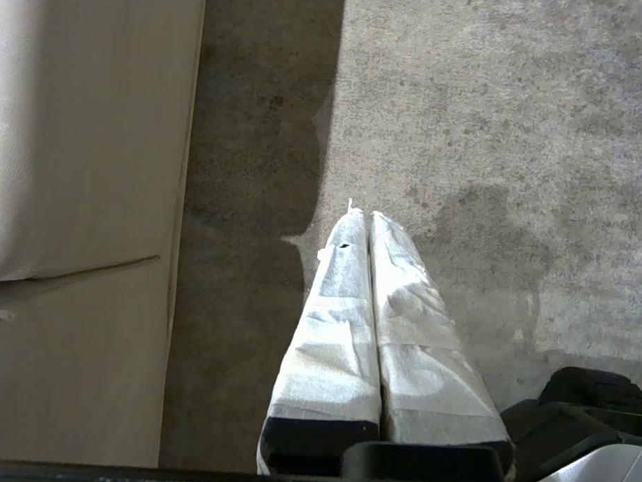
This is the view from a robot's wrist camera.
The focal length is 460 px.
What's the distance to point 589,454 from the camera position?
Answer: ~0.330 metres
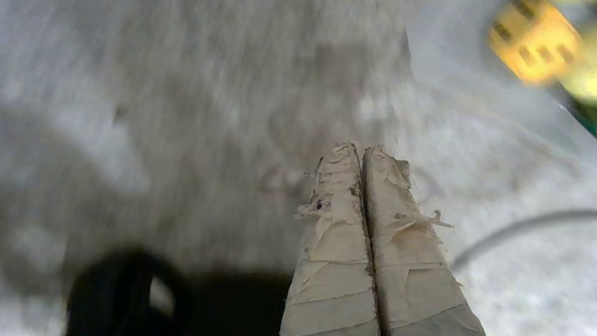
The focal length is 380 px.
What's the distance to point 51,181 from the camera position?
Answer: ~0.470 metres
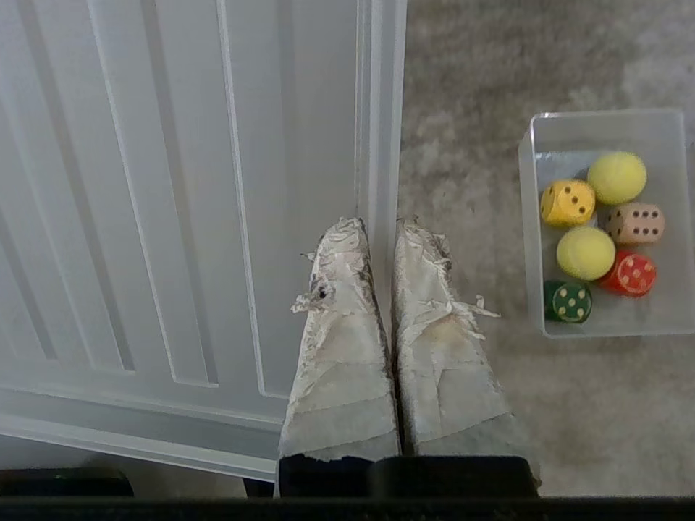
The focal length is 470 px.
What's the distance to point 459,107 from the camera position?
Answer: ~0.644 metres
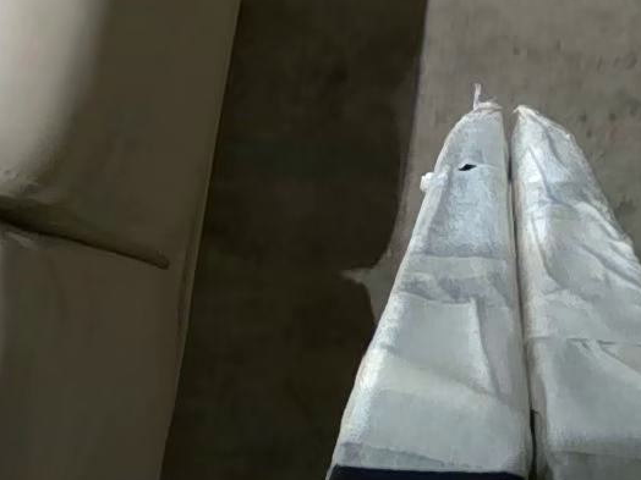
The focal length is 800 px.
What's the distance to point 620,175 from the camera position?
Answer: ~0.649 metres
